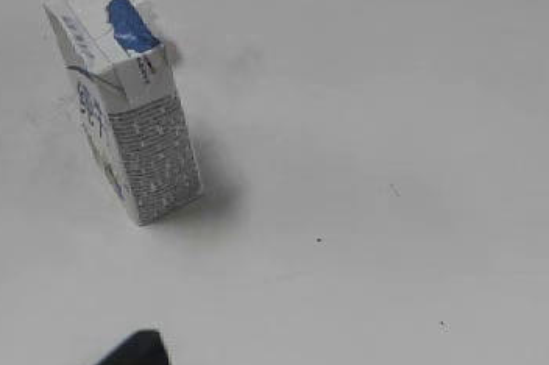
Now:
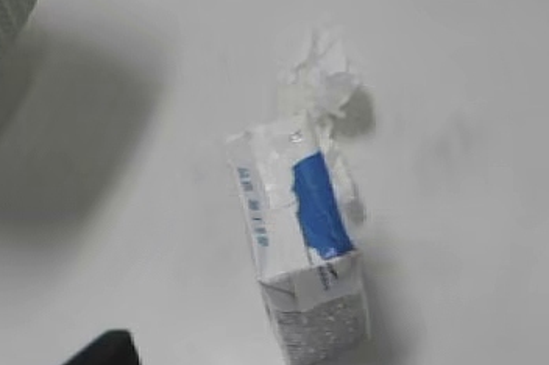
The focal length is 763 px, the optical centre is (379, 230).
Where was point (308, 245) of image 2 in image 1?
[126, 49]
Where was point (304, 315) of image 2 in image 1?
[135, 120]
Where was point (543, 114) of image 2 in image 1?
[316, 31]
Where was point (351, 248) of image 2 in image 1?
[160, 43]
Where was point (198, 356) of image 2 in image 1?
[56, 232]
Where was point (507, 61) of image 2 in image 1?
[281, 4]
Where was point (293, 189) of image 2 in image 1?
[108, 21]
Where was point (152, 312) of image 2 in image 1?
[7, 211]
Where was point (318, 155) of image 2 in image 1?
out of view
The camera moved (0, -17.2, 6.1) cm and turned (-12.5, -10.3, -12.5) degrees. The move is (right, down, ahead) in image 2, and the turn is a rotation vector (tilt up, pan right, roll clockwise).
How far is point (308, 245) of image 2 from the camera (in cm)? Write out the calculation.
Same point in image 1: (126, 49)
Lens distortion: small
Corrected for the turn = (126, 49) rotated by (12.5, 10.3, 12.5) degrees = (321, -167)
Parallax in y = -167 - 245 = -412 px
Pixels from centre = -167 - 230 = -397 px
Depth = (focal length * move down - pixels from centre * move ahead) / parallax = (763 * (-17.2) - (-397) * 6.1) / (-412) = (-13123.6 - (-2421.7)) / (-412) = -10701.9 / (-412) = 26.0 cm
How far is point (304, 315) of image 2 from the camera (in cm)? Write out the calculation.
Same point in image 1: (135, 120)
Lens distortion: small
Corrected for the turn = (135, 120) rotated by (12.5, 10.3, 12.5) degrees = (317, -88)
Parallax in y = -88 - 315 = -403 px
Pixels from centre = -88 - 230 = -318 px
Depth = (focal length * move down - pixels from centre * move ahead) / parallax = (763 * (-17.2) - (-318) * 6.1) / (-403) = (-13123.6 - (-1939.8)) / (-403) = -11183.8 / (-403) = 27.8 cm
